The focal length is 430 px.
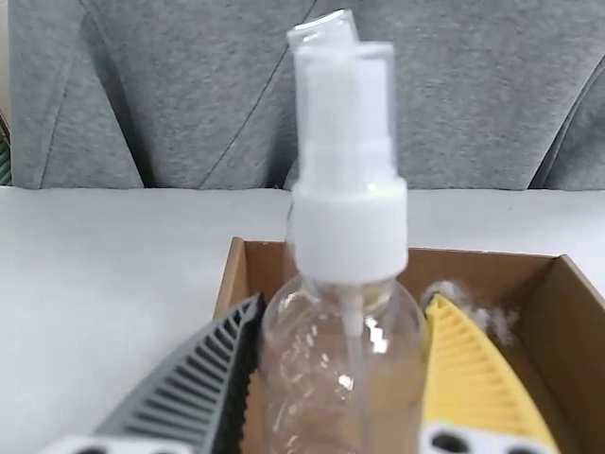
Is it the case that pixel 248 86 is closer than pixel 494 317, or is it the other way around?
pixel 494 317

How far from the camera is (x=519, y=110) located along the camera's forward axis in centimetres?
38.2

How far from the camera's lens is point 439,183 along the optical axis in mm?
422

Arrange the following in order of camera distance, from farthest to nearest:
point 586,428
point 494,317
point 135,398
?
point 494,317 → point 586,428 → point 135,398

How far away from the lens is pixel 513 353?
0.249 m

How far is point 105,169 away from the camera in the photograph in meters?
0.409

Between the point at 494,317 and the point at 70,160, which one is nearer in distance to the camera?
the point at 494,317

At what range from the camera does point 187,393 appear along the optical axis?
9.0 cm

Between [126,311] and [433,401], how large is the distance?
24.2 cm

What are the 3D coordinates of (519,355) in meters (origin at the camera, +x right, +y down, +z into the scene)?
(0.125, 0.072, 0.248)

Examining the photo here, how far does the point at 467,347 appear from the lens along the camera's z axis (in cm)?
10.0

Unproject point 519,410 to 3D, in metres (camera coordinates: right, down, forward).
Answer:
(0.040, 0.034, 0.080)

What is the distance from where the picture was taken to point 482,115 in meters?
0.382

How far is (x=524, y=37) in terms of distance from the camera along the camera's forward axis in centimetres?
34.6

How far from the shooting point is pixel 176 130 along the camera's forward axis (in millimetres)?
378

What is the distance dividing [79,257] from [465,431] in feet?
1.038

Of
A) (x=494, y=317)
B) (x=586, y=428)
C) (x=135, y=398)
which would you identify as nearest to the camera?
(x=135, y=398)

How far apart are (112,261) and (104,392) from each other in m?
0.113

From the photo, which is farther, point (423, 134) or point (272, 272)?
point (423, 134)

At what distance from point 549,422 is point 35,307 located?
12.06 inches

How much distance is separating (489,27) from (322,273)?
328 mm

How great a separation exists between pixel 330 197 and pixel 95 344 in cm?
22.7

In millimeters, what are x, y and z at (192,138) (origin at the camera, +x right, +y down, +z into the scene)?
(-100, -82, 384)
